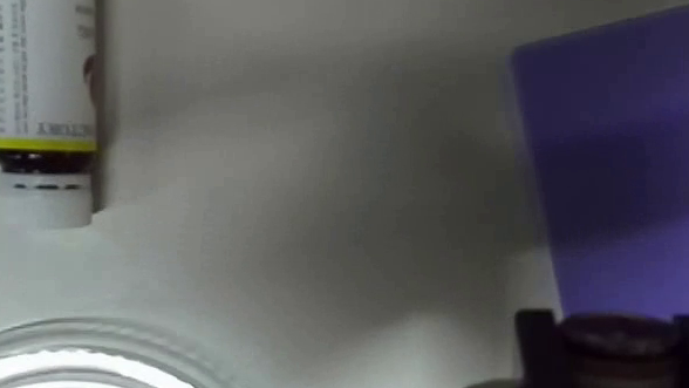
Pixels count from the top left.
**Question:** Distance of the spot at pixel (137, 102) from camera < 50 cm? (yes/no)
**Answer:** Yes.

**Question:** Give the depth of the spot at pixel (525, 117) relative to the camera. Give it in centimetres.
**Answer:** Roughly 25.2 cm.

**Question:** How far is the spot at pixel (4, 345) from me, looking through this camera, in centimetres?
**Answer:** Roughly 24.6 cm.

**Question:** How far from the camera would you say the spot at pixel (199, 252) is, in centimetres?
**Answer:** Roughly 24.8 cm.

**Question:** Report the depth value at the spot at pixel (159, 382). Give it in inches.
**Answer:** Roughly 9.8 in.

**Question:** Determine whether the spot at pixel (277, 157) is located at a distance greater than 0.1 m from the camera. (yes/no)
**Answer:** Yes.

